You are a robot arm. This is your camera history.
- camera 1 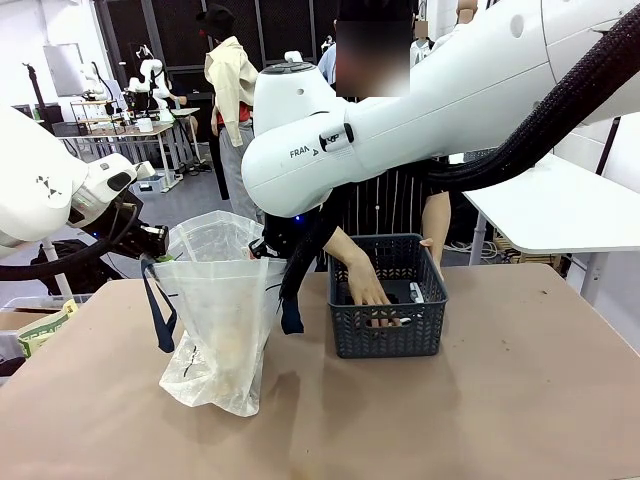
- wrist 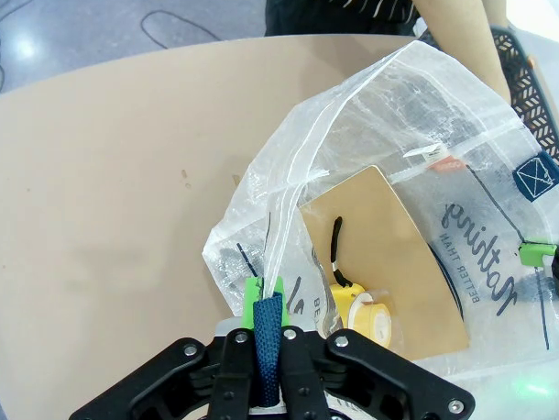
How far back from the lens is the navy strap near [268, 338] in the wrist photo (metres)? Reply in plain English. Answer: The navy strap near [268, 338] in the wrist photo appears at a camera distance of 0.110 m.
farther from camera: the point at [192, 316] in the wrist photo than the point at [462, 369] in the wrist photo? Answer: Yes
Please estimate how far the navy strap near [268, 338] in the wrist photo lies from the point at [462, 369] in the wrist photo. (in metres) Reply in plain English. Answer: The segment joining the navy strap near [268, 338] in the wrist photo and the point at [462, 369] in the wrist photo has a length of 0.206 m.
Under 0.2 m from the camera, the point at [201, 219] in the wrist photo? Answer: No
